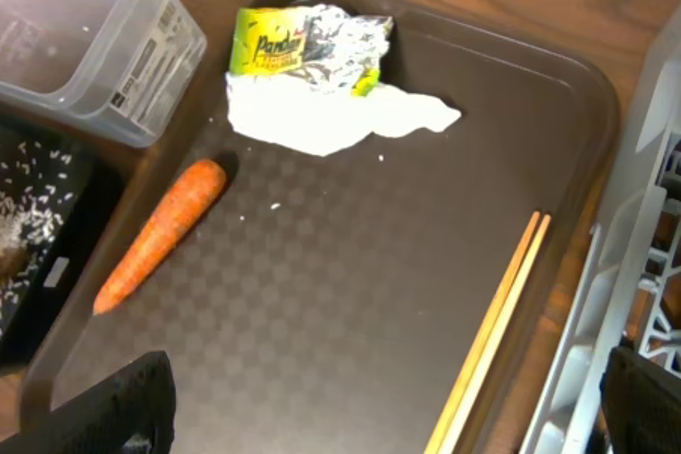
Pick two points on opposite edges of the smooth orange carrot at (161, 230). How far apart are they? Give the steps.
Real span: about 13.7 cm
Endpoints: (94, 310), (217, 164)
Apparent span = sqrt((217 - 94)^2 + (310 - 164)^2) = 191 px
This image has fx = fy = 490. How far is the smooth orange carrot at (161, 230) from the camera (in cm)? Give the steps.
Distance = focal length * real span / apparent span = 490 * 13.7 / 191 = 35.1 cm
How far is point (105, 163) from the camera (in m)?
0.39
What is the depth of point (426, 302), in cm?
32.3
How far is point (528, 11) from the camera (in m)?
0.37
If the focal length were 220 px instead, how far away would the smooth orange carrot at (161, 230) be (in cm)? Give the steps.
Distance = focal length * real span / apparent span = 220 * 13.7 / 191 = 15.8 cm
